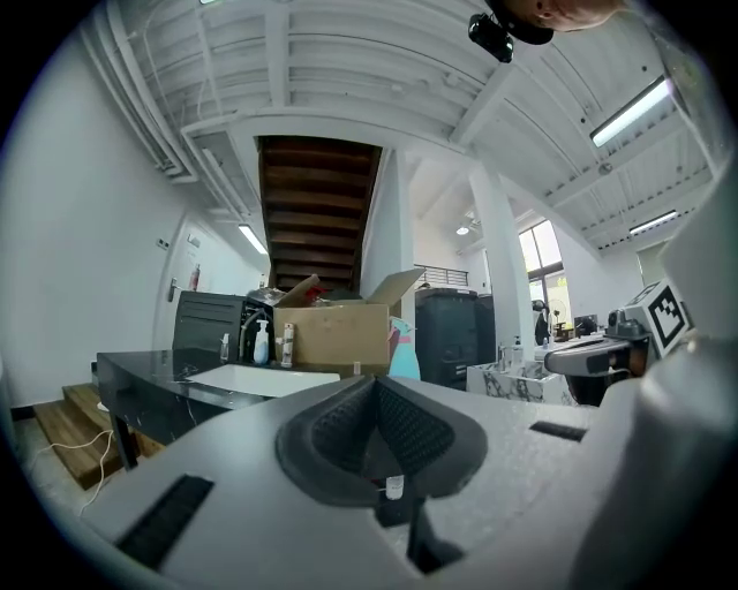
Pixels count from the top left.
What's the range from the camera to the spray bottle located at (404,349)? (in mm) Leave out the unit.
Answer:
430
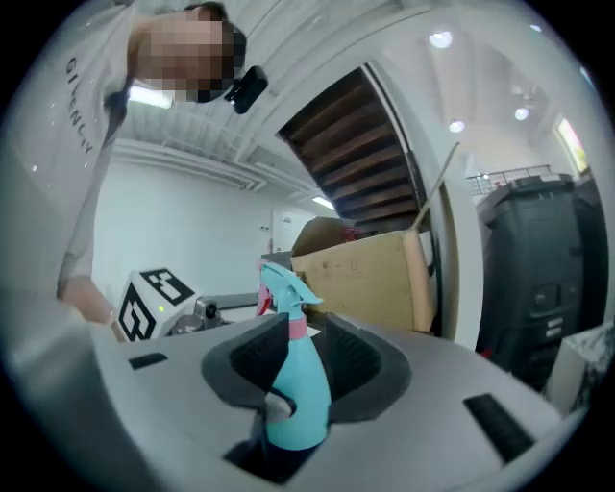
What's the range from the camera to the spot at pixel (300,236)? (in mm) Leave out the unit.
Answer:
650
